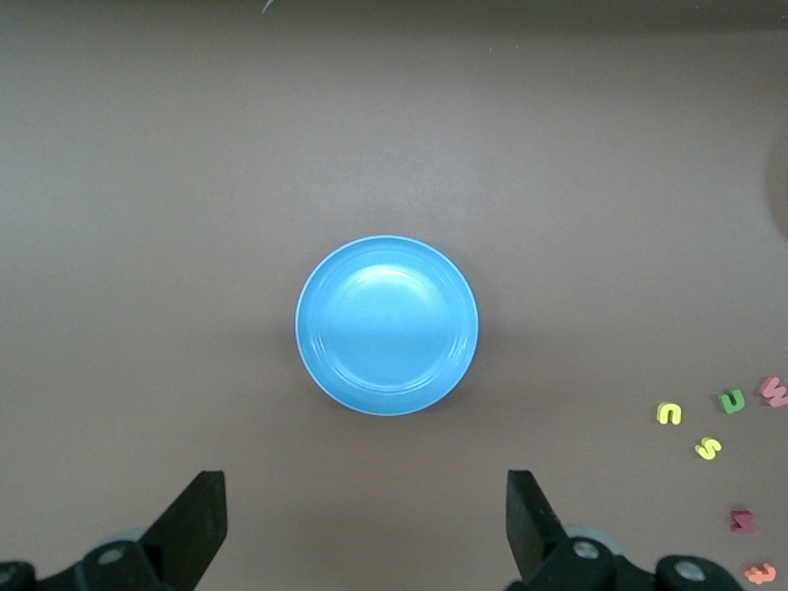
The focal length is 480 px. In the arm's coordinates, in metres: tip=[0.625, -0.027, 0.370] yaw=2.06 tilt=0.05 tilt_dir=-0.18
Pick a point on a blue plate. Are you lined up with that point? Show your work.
Blue plate: at (387, 317)
Spot straight below the gripper: (398, 314)
Gap right in the image ≈ -0.013 m
Gap up in the image ≈ -0.002 m
Image right, in the arm's axes = (cos(yaw), sin(yaw)) = (cos(2.06), sin(2.06)) = (-0.470, 0.883)
Image up, in the arm's axes = (-sin(yaw), cos(yaw)) = (-0.883, -0.470)
Move = gap right × image right + gap up × image up = -0.013 × (-0.470, 0.883) + (-0.002) × (-0.883, -0.470) = (0.008, -0.011) m
Target = tip + move = (0.625, -0.027) + (0.008, -0.011) = (0.633, -0.038) m
Distance to move = √(0.008² + (-0.011)²) = 0.014 m
Lined up (within 0.02 m)? 0.014 < 0.02, so yes
